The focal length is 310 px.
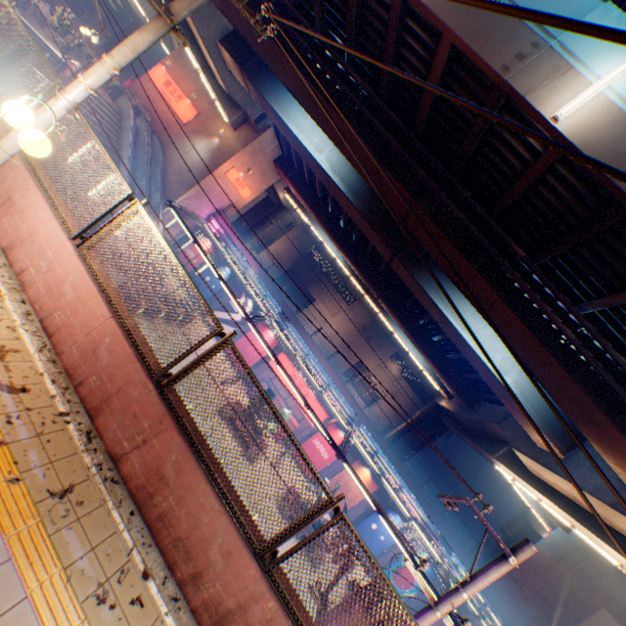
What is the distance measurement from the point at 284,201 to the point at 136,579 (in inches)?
1456

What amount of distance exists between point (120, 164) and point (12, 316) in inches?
895

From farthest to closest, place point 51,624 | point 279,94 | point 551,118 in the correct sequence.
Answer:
point 279,94 > point 551,118 > point 51,624

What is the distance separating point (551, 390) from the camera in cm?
1019

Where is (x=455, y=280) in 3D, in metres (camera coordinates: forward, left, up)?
(11.10, -5.05, 1.16)

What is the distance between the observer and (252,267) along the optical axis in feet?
95.0

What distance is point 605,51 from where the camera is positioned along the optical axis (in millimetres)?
6250

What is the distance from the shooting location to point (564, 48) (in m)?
6.39

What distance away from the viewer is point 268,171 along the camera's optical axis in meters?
30.0

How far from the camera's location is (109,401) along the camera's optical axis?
428 centimetres

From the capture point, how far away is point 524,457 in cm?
1510

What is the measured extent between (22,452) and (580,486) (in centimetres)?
1569

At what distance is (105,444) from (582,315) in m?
11.5

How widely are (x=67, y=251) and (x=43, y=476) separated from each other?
3084mm

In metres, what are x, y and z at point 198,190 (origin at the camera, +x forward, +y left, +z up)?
(26.52, 9.74, 10.40)

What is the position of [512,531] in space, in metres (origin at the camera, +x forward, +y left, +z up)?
(31.45, -20.00, -21.97)

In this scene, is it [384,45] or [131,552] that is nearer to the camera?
[131,552]

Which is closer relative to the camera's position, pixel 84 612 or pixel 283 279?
pixel 84 612

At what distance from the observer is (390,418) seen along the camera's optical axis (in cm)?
4506

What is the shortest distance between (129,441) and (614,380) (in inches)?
453

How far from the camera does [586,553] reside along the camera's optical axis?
66.1ft

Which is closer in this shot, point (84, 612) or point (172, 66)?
point (84, 612)

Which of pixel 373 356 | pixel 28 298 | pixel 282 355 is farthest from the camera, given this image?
pixel 373 356
